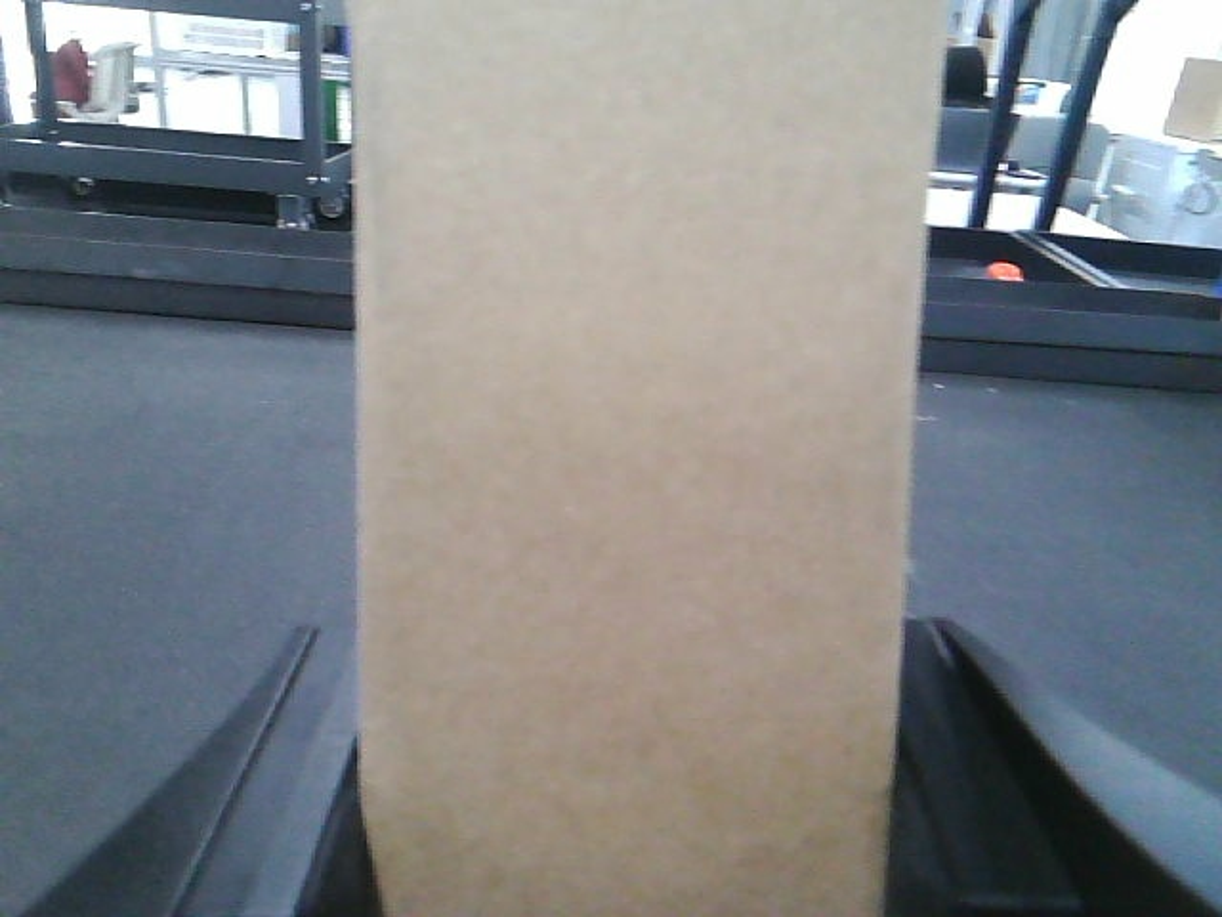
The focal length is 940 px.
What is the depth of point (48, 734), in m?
0.474
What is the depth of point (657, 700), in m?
0.089
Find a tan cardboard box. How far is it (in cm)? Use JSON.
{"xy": [631, 383], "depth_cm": 8.6}
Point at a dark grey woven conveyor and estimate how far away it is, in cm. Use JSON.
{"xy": [155, 461], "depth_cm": 73.8}
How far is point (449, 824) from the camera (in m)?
0.089
